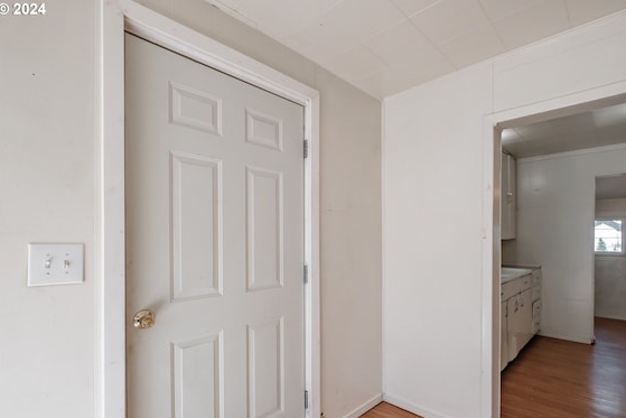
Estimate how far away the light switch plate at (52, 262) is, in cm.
105.3
